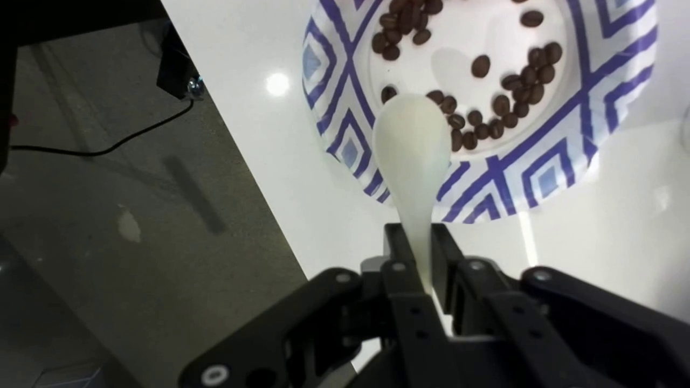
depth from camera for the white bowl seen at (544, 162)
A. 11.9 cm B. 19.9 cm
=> B. 19.9 cm
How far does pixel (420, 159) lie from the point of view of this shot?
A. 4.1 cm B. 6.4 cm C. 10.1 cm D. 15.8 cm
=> D. 15.8 cm
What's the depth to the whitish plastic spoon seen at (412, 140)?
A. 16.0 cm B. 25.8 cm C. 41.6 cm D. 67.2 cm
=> A. 16.0 cm
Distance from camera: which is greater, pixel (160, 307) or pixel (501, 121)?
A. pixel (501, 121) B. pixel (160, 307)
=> B. pixel (160, 307)
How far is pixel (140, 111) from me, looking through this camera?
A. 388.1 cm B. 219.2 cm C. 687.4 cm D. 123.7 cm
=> D. 123.7 cm
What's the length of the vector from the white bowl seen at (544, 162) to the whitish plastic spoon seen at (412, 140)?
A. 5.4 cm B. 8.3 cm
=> B. 8.3 cm
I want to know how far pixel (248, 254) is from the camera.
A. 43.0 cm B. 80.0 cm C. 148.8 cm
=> C. 148.8 cm
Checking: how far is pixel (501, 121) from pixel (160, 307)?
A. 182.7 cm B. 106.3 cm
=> A. 182.7 cm
